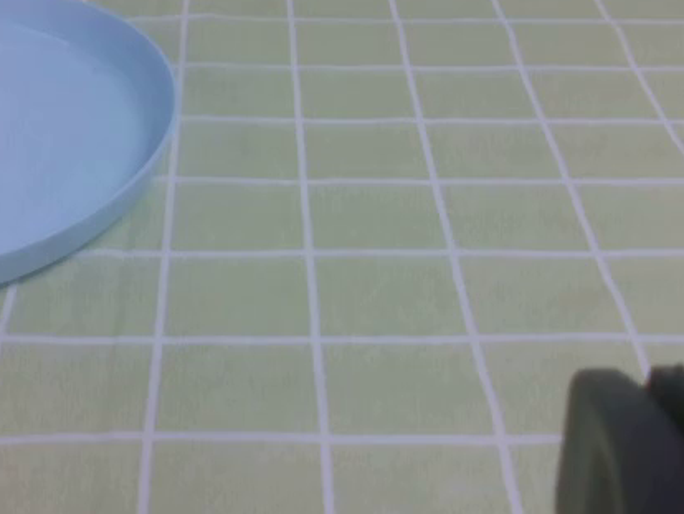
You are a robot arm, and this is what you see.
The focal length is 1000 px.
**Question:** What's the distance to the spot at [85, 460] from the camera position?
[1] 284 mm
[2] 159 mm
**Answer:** 1

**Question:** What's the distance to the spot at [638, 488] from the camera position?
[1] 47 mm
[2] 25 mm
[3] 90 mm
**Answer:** 3

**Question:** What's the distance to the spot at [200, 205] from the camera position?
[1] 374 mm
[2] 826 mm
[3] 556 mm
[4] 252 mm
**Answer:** 1

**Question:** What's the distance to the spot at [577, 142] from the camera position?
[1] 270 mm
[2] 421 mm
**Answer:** 2

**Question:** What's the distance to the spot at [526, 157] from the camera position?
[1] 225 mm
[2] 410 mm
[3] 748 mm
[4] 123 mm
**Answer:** 2

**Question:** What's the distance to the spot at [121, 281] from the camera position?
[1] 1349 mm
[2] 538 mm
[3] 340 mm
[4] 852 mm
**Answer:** 3

